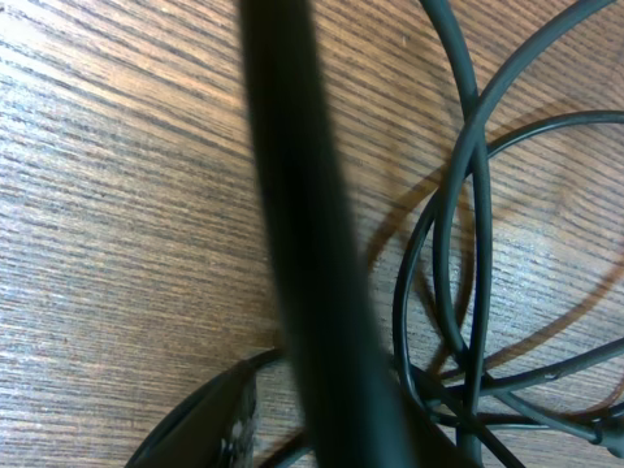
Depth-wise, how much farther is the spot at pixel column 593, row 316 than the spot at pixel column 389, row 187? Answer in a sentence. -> With the spot at pixel column 389, row 187 set to zero depth, the spot at pixel column 593, row 316 sits at 31 mm.
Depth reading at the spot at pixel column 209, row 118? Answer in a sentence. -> From the lens, the spot at pixel column 209, row 118 is about 92 mm away.
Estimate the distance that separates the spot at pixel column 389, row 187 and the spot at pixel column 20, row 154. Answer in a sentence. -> The segment joining the spot at pixel column 389, row 187 and the spot at pixel column 20, row 154 has a length of 81 mm.
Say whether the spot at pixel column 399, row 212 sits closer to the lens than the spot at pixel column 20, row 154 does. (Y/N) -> N
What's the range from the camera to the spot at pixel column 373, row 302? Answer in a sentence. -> The image puts the spot at pixel column 373, row 302 at a depth of 112 mm.
